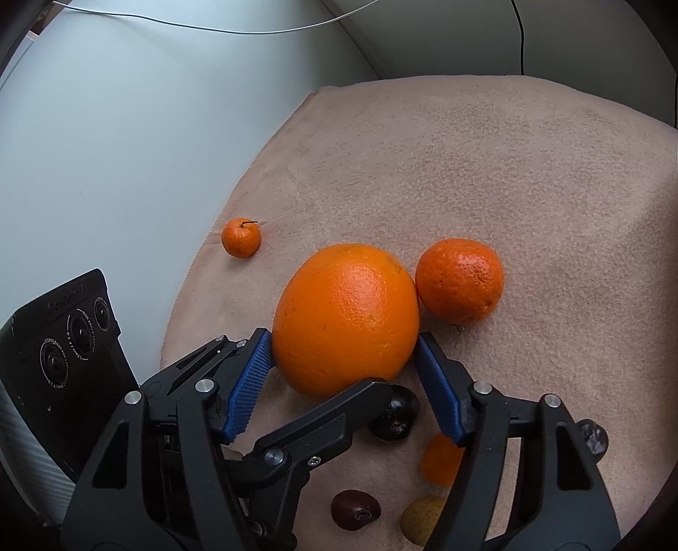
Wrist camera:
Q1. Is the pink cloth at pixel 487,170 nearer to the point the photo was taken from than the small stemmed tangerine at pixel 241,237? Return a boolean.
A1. True

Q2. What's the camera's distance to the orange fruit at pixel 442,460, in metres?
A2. 0.076

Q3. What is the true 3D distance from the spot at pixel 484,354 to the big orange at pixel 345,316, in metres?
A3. 0.069

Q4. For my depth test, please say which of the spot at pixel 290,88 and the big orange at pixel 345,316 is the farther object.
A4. spot at pixel 290,88

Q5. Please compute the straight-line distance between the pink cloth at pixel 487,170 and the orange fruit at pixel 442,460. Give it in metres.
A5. 0.153

